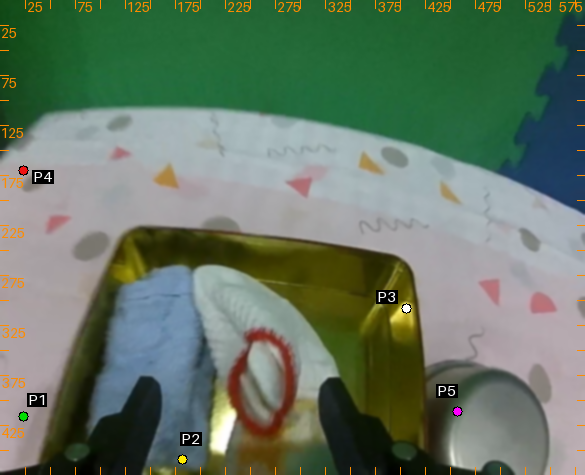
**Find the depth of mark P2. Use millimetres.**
Somewhere near 136 mm.

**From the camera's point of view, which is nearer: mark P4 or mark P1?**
Mark P1.

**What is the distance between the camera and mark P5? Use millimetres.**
150 mm or so.

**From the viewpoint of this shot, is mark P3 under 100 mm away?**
Nope.

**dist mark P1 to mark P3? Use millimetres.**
Approximately 244 mm.

